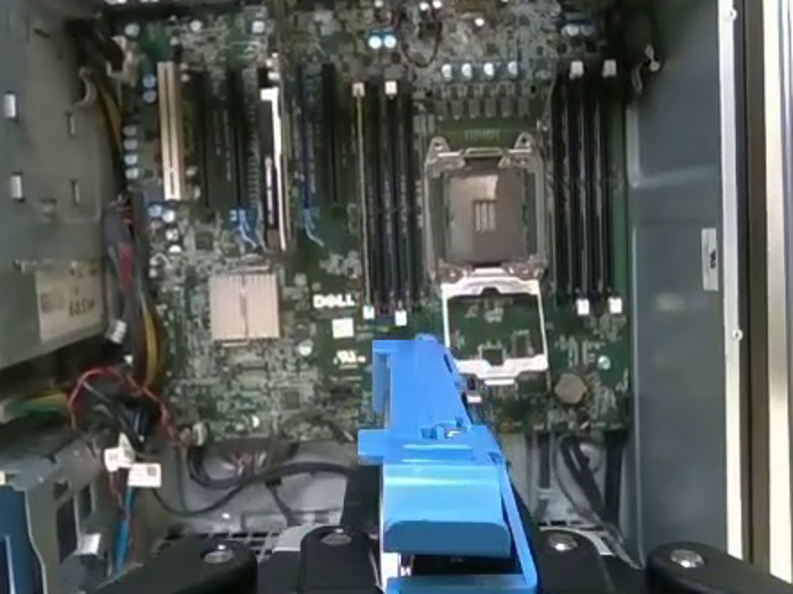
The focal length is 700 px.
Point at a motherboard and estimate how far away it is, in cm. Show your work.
Position in the image: (391, 160)
Edge pixels: (147, 225), (623, 187)
Apparent span = √((623 − 147)² + (225 − 187)²) = 478 px
Real span ≈ 30.7 cm
Depth = focal length × real span ÷ apparent span = 700 × 30.7 ÷ 478 = 45.0 cm
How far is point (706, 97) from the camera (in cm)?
32.7
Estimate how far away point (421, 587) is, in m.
0.096
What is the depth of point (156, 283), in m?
0.458
